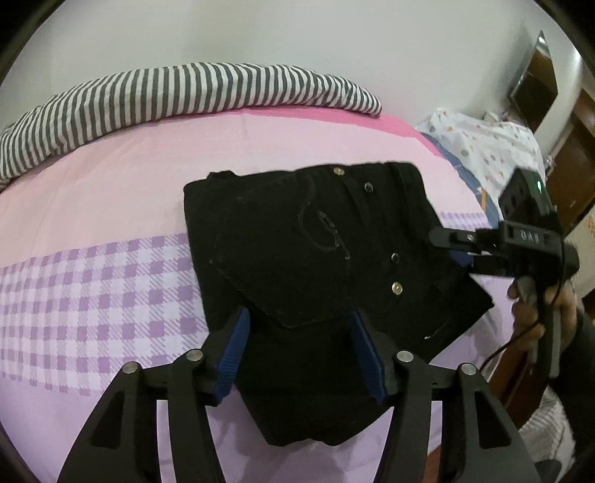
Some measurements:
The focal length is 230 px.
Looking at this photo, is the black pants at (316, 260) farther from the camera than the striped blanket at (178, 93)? No.
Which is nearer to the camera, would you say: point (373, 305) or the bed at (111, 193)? Point (373, 305).
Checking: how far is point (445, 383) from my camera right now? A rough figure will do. ~6 centimetres.
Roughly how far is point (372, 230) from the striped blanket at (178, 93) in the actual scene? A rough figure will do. ~33 centimetres.
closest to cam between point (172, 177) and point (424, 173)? Point (172, 177).
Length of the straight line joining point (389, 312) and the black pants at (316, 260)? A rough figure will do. ~7 centimetres.
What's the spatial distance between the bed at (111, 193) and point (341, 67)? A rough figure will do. ~58 centimetres.
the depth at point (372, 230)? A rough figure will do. ~18 centimetres.
